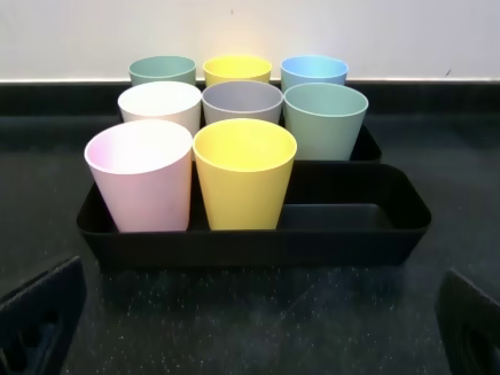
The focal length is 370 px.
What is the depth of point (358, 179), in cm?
32.5
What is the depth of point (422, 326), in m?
0.24
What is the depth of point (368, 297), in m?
0.26
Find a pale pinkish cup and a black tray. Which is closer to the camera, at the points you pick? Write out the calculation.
Pale pinkish cup: pixel (139, 151), depth ≈ 29.4 cm
Black tray: pixel (356, 215), depth ≈ 33.3 cm
Comparison: 29.4 < 33.3
Answer: pale pinkish cup
